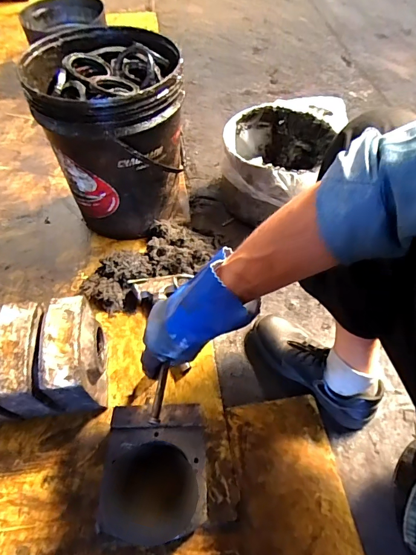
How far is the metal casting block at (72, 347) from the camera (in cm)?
65.5
